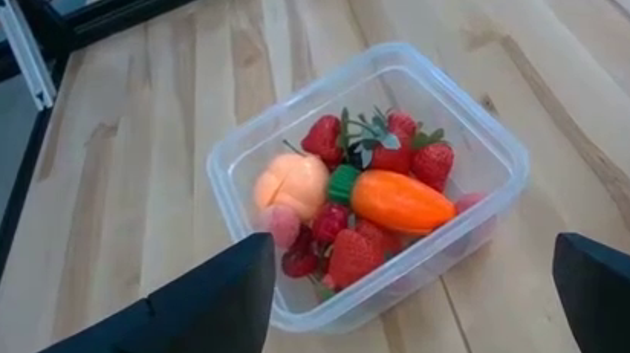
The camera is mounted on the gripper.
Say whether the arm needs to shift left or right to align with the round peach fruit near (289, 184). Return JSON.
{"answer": "left"}
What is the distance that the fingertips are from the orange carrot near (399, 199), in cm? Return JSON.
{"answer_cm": 21.0}
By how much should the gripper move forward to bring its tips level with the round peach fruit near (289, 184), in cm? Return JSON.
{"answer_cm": 22.1}
